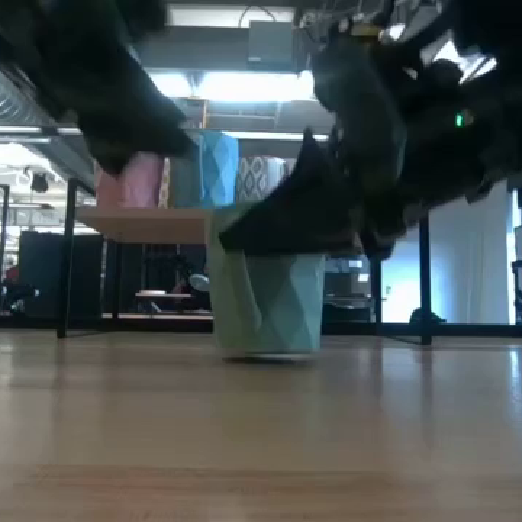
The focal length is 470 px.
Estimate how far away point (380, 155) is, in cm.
17.0
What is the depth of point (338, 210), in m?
0.227
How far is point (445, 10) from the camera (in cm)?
24.6
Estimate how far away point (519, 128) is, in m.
0.223
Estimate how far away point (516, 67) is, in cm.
23.0
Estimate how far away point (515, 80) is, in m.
0.225
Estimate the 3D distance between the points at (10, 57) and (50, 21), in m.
0.056
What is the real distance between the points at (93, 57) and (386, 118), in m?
0.180
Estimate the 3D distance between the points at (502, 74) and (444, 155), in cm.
4.9
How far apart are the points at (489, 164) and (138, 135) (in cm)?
19.9
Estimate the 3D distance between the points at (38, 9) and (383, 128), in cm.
19.1
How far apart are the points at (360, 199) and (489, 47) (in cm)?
12.4
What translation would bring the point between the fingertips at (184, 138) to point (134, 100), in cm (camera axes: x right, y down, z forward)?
-2.6, -1.7, -1.4
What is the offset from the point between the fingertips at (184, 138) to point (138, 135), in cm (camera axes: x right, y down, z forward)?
-3.2, -0.7, 2.2
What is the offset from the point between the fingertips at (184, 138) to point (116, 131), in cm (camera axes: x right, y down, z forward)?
-4.7, -1.2, 2.8
